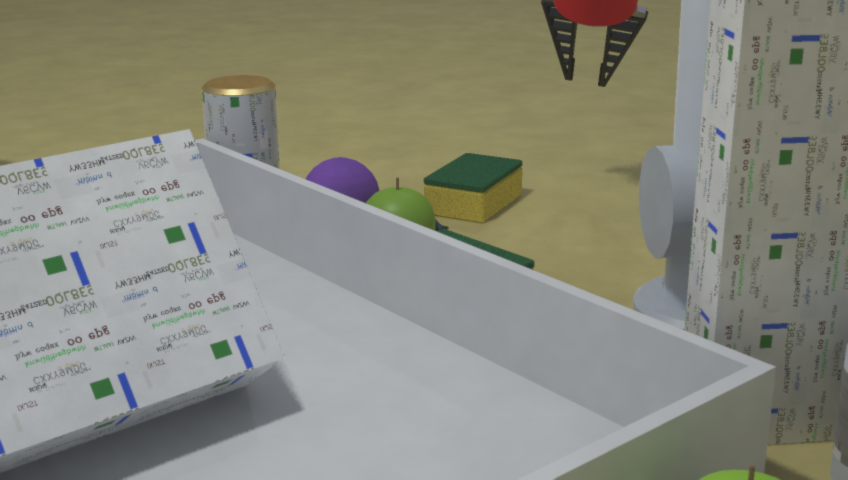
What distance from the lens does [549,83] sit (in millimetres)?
1580

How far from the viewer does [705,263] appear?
66.8 cm

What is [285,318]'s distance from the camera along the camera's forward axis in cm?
85.4

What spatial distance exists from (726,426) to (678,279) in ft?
0.643

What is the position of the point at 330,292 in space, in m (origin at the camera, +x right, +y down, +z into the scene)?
(-0.072, 0.041, 0.899)

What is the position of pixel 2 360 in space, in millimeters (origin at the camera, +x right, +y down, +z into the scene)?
(-225, 64, 620)

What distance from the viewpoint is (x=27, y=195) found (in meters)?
0.662

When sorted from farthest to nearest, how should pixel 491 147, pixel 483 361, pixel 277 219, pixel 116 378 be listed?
pixel 491 147 → pixel 277 219 → pixel 483 361 → pixel 116 378

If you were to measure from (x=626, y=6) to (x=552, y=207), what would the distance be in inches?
7.89

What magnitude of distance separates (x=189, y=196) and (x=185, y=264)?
0.045m

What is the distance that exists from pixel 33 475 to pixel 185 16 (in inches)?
61.31

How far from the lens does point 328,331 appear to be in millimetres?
832

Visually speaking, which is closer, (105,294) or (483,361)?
(105,294)

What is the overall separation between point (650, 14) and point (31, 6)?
116.2cm

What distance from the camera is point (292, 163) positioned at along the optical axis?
4.048ft

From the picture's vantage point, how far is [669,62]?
67.06 inches

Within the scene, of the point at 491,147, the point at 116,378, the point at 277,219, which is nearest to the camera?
the point at 116,378

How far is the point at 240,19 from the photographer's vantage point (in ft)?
6.788

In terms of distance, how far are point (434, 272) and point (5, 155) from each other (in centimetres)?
66.1

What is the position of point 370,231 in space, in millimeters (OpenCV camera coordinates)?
(-40, -6, 860)

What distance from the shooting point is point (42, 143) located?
1.313 m

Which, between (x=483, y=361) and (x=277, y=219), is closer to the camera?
(x=483, y=361)

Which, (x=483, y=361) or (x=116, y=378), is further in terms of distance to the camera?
(x=483, y=361)
